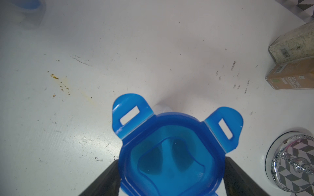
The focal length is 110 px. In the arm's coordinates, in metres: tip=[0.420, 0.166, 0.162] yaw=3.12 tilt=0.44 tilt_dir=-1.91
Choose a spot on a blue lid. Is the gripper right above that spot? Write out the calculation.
Blue lid: at (170, 152)
Spot straight below the gripper: (166, 165)
Offset right in the picture: about 0.002 m
Offset up in the picture: about 0.013 m
Picture right, in the arm's axes = (cos(yaw), sin(yaw)) = (cos(3.12), sin(3.12)) = (-1.000, 0.022)
Picture up, in the arm's axes = (-sin(yaw), cos(yaw)) = (-0.022, -1.000)
Move = offset right * picture right + offset up * picture up = 0.002 * (-1.000, 0.022) + 0.013 * (-0.022, -1.000) = (-0.002, -0.013) m
Target = tip + move = (0.420, 0.166) + (-0.002, -0.013) = (0.418, 0.153) m
Distance to move = sqrt((-0.002)^2 + (-0.013)^2) = 0.013 m
Lined up (within 0.02 m)? 0.013 < 0.02, so yes
